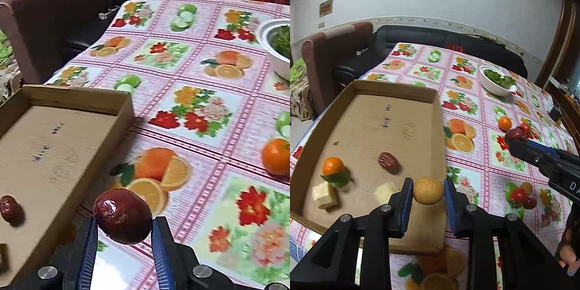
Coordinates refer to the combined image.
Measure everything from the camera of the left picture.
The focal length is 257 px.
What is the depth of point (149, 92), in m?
0.36
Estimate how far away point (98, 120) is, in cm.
33.9
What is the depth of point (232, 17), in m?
0.41
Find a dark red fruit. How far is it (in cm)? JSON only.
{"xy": [123, 215], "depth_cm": 11.4}
